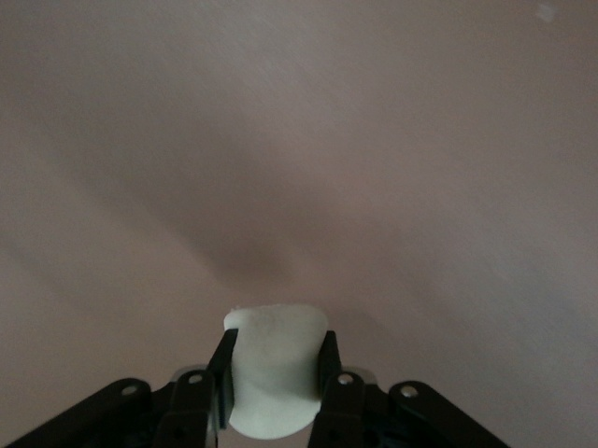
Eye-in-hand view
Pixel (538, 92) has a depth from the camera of 20 cm.
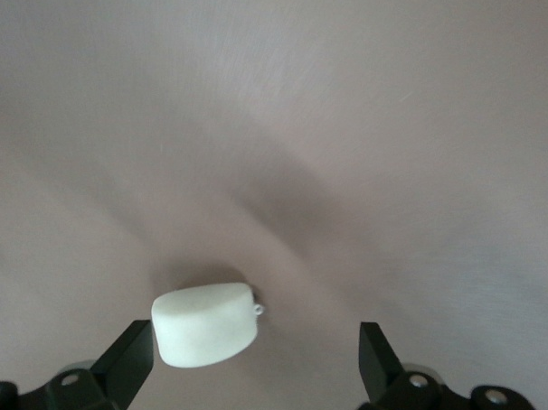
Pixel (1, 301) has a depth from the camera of 26 cm.
